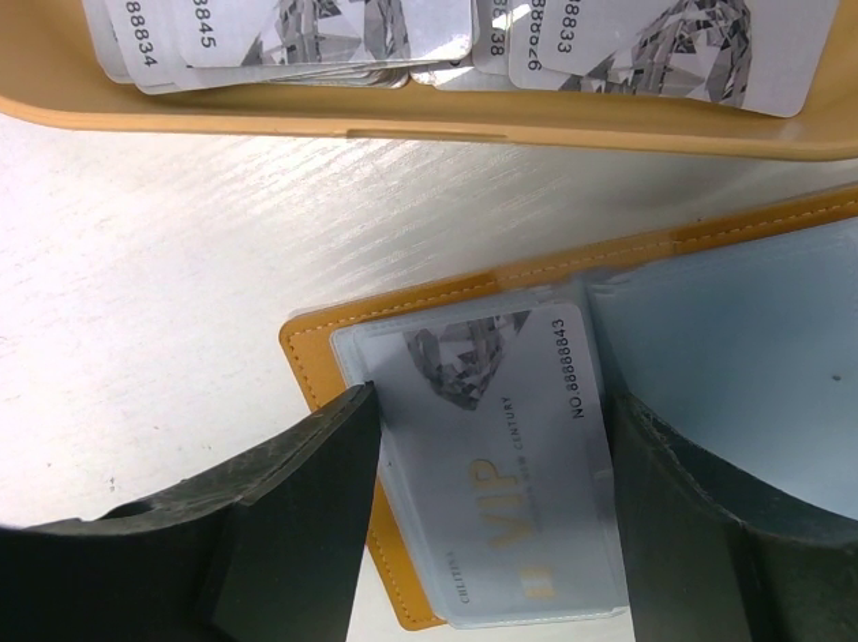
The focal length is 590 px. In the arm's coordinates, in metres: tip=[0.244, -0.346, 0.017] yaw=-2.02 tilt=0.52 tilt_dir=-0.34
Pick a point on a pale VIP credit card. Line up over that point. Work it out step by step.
Pale VIP credit card: pixel (494, 450)
Spot straight below the gripper: (498, 399)
Error right in the image ≈ 0.000 m
Error up in the image ≈ -0.011 m
Image right, in the arm's axes = (cos(yaw), sin(yaw)) = (cos(-2.02), sin(-2.02)) = (-0.434, -0.901)
Image up, in the arm's axes = (-sin(yaw), cos(yaw)) = (0.901, -0.434)
Move = error right × image right + error up × image up = 0.000 × (-0.434, -0.901) + (-0.011) × (0.901, -0.434) = (-0.010, 0.005) m
Goal = tip + move = (0.244, -0.346) + (-0.010, 0.005) = (0.234, -0.341) m
Length of the move = √((-0.010)² + 0.005²) = 0.011 m
Lined up already (within 0.02 m)? 0.011 < 0.02, so yes
